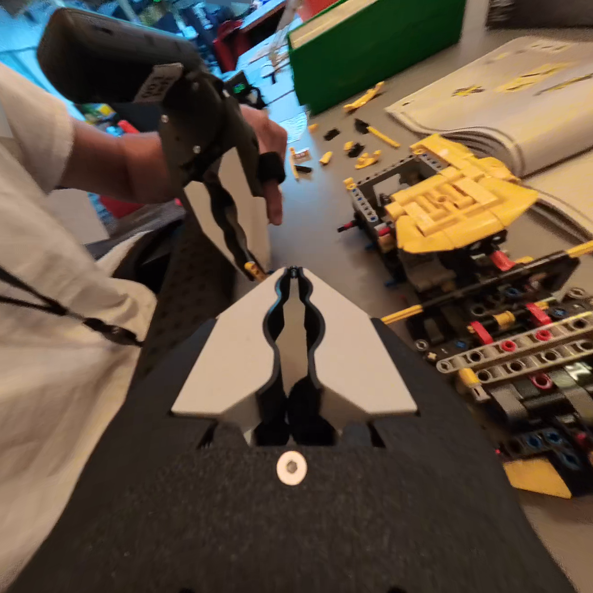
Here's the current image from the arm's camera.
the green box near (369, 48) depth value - 40.6 cm
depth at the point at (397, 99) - 38.6 cm
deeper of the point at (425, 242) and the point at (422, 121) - the point at (422, 121)
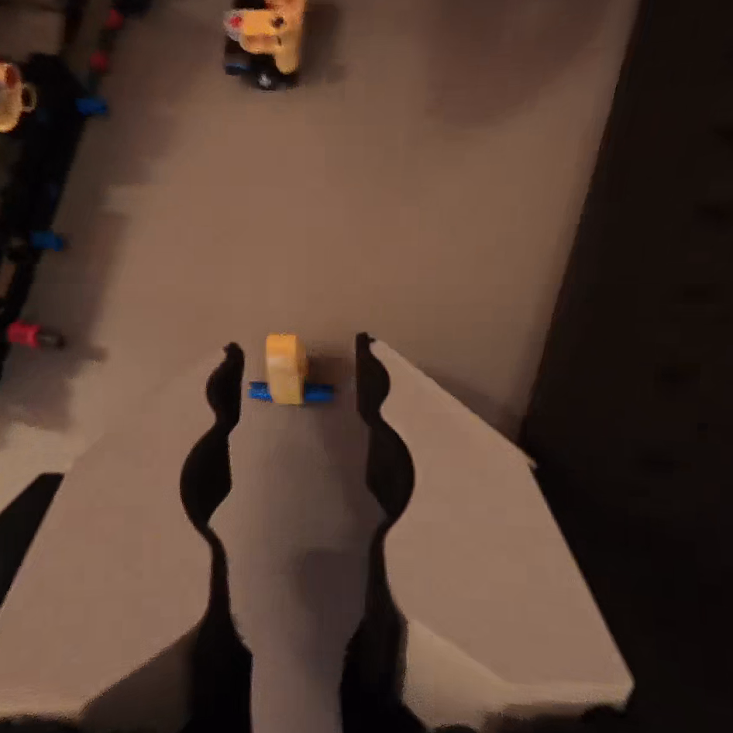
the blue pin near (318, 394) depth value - 17.3 cm
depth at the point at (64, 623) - 6.6 cm
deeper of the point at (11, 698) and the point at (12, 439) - the point at (12, 439)
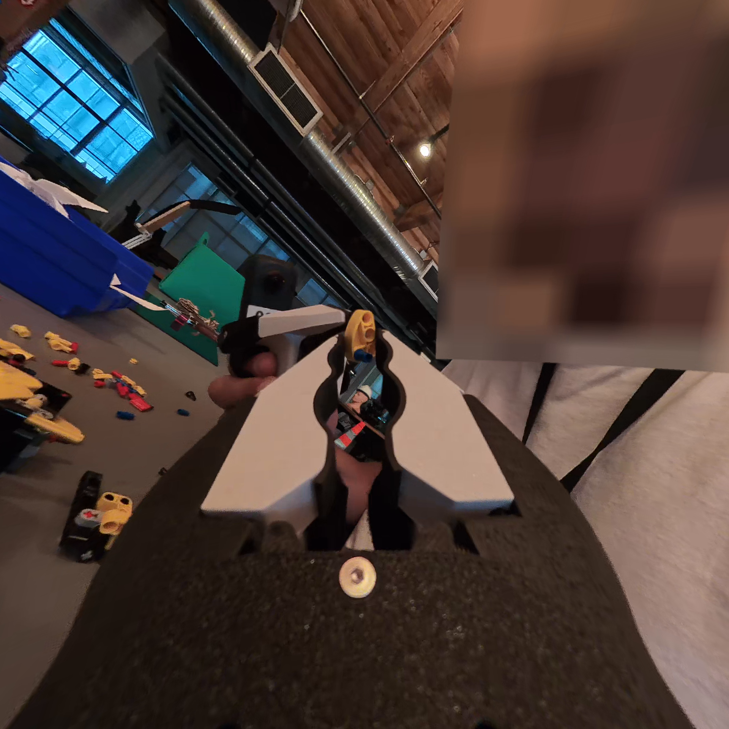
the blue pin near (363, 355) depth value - 14.2 cm
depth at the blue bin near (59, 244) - 34.7 cm
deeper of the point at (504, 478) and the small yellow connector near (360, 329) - the small yellow connector near (360, 329)
